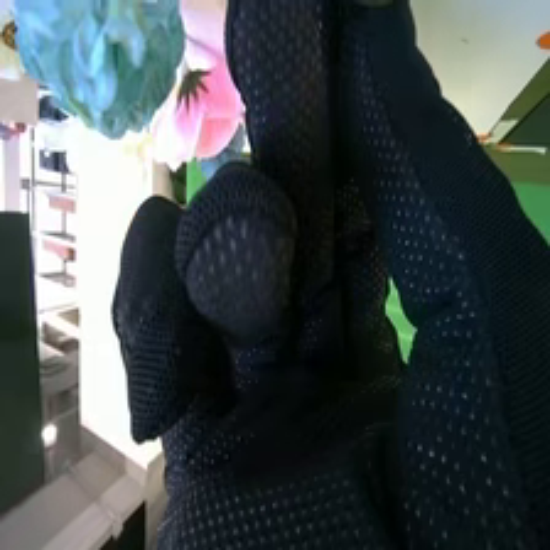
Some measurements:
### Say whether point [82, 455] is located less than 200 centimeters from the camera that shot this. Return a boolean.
False

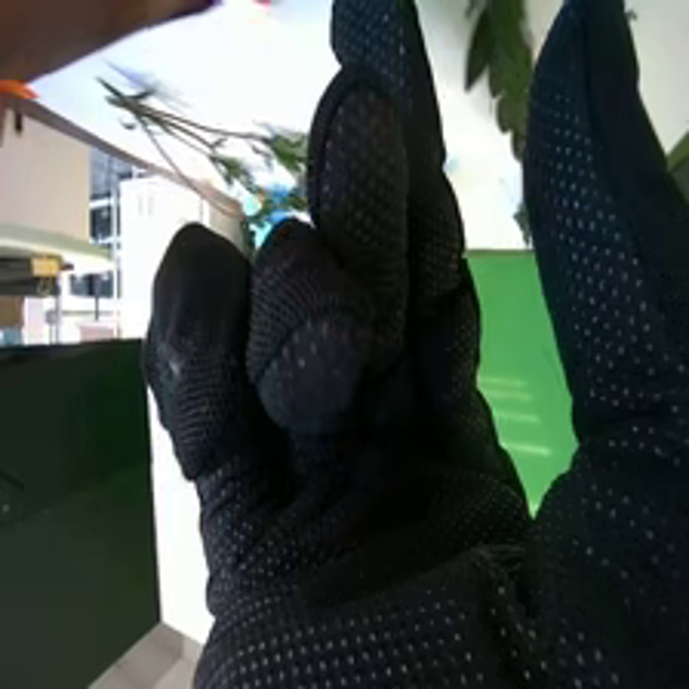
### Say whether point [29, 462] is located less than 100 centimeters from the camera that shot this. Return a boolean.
True

